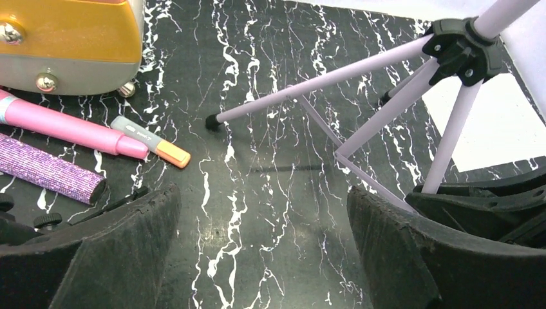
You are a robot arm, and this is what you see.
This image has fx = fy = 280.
**Question:** If a grasp were aimed at the exact centre of this view, on which side of the glittery purple mic would the gripper close, left or right?
**Answer:** Right.

**Question:** If you counted objects on each side of the photo's vertical midline, which side's count, left or right, would include the glittery purple mic?
**Answer:** Left.

**Question:** If I pad the canvas so the pink microphone ends up centred, which side needs the extra padding, left or right?
**Answer:** Left.

